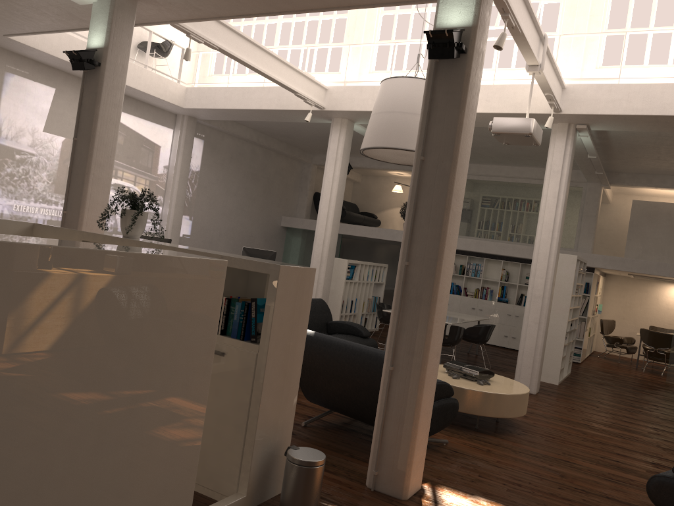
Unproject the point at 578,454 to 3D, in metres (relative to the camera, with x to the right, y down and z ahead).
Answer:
(3.03, 2.52, 7.32)

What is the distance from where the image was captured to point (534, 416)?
897 cm

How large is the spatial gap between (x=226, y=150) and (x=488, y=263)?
8.48 m

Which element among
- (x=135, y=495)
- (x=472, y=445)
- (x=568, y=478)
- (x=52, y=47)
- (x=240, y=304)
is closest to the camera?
(x=135, y=495)

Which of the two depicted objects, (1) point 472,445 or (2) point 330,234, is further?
(2) point 330,234

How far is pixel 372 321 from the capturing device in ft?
50.9

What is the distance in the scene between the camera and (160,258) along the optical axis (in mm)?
3384

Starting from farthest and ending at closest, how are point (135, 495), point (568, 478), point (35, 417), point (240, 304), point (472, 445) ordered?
point (472, 445) → point (568, 478) → point (240, 304) → point (135, 495) → point (35, 417)

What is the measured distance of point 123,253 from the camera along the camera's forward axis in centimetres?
314

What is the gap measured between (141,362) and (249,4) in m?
5.52

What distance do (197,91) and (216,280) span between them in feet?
37.3

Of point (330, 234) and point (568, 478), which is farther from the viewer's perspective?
point (330, 234)

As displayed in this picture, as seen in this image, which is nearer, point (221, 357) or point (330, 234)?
point (221, 357)

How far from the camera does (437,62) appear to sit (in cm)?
523

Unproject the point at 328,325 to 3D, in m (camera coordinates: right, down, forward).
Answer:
(-0.15, 1.34, 10.86)

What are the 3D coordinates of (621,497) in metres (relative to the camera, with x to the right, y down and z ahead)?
(2.93, 2.51, 6.00)

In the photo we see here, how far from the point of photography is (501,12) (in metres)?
6.56

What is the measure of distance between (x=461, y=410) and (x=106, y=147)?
572cm

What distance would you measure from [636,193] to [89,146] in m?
17.3

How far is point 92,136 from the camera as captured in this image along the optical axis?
740 centimetres

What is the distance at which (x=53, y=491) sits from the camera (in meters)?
2.95

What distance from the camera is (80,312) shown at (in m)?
2.96

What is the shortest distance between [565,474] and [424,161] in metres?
3.90
